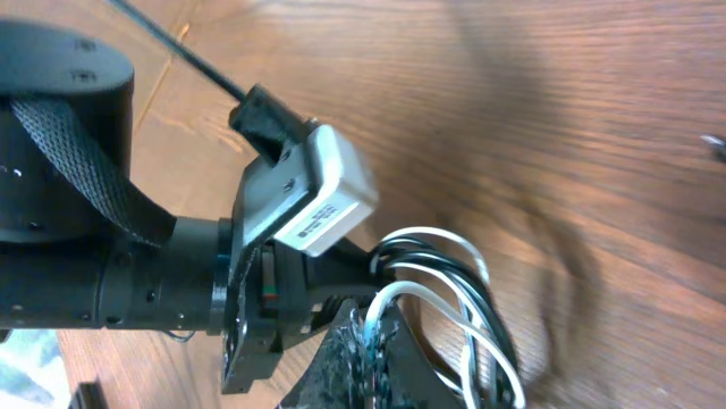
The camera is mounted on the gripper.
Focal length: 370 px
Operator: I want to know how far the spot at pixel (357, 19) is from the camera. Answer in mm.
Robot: From the lens, the spot at pixel (357, 19) is about 417 millimetres away.
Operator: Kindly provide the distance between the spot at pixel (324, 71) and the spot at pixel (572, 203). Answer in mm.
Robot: Going straight from the spot at pixel (324, 71) to the spot at pixel (572, 203) covers 305 millimetres.
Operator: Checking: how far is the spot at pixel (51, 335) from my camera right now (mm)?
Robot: Relative to the camera, the spot at pixel (51, 335) sits at a depth of 777 millimetres.
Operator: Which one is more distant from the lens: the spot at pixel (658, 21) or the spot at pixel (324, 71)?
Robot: Looking at the spot at pixel (658, 21) and the spot at pixel (324, 71), the one further back is the spot at pixel (324, 71).
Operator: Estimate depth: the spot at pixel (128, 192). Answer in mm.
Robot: Looking through the camera, the spot at pixel (128, 192) is about 136 millimetres away.
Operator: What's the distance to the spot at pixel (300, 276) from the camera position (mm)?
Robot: Along the camera's viewing axis, the spot at pixel (300, 276) is 174 millimetres out.
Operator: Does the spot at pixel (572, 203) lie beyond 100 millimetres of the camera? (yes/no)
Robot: yes
